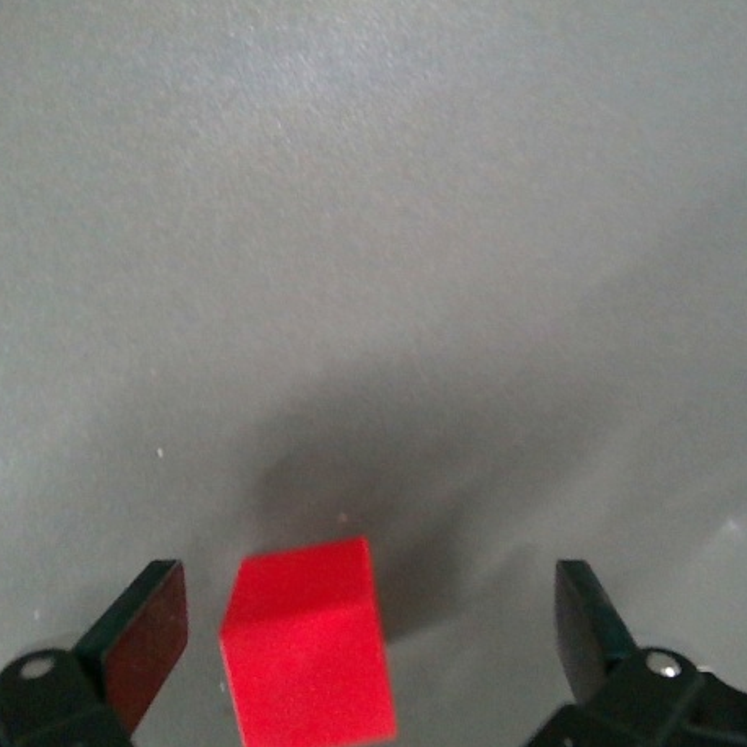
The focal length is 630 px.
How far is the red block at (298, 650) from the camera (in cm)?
12.8
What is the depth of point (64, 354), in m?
0.154
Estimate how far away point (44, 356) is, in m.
0.153
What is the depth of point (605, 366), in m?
0.168
